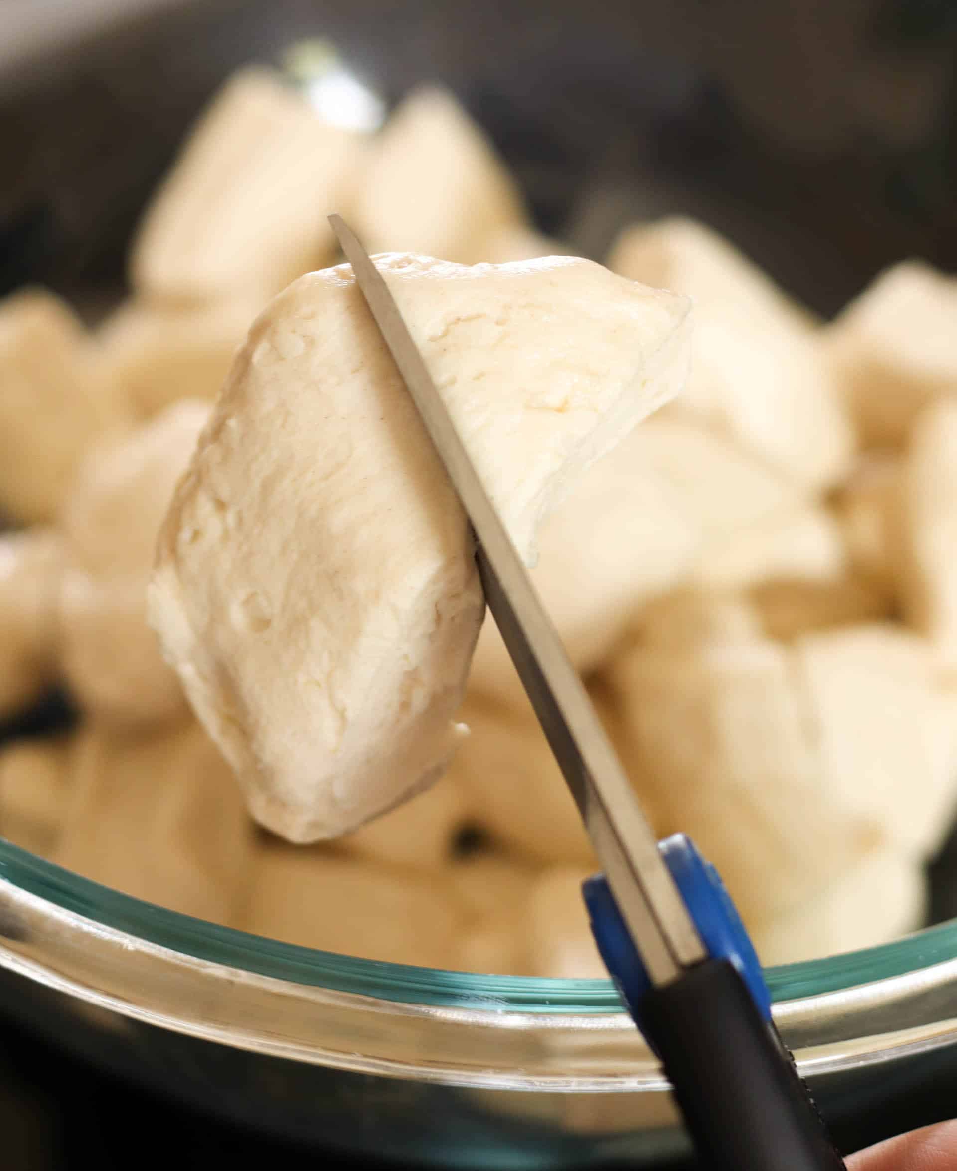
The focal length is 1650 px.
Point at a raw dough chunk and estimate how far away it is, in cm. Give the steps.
Position in the image: (375, 512)
Opposite edges: (230, 760), (553, 259)
Apparent size = sqrt((553 - 230)^2 + (760 - 259)^2) = 596 px
Physical size: about 6.2 cm
Distance = focal length * physical size / apparent size = 1650 * 6.2 / 596 = 17.2 cm
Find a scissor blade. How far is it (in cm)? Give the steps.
Position in the image: (546, 666)
Opposite edges: (335, 216), (681, 965)
Apparent size = sqrt((681 - 335)^2 + (965 - 216)^2) = 825 px
Physical size: about 7.4 cm
Distance = focal length * physical size / apparent size = 1650 * 7.4 / 825 = 14.8 cm
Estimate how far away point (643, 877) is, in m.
0.139
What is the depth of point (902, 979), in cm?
19.2
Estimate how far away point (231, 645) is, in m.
0.181
